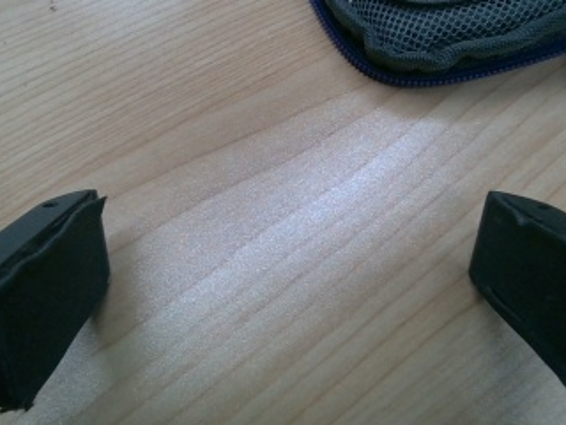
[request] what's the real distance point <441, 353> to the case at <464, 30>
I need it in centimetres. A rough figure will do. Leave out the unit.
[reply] 9
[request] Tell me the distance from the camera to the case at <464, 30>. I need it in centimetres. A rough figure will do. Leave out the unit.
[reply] 11
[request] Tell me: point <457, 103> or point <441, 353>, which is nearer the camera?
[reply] point <441, 353>
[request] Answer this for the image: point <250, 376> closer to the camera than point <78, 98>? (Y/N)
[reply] Y
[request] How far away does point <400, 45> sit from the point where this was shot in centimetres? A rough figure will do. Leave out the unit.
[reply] 11
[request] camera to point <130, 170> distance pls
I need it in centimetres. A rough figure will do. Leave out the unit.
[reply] 11
